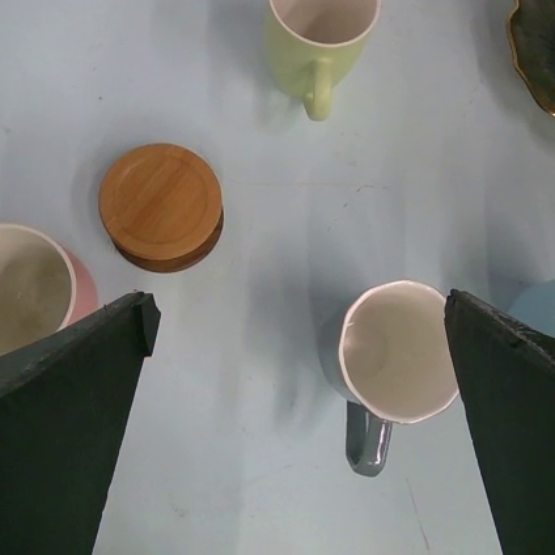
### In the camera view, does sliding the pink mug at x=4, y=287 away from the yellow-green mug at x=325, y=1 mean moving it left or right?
left

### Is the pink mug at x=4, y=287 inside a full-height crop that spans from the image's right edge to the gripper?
no

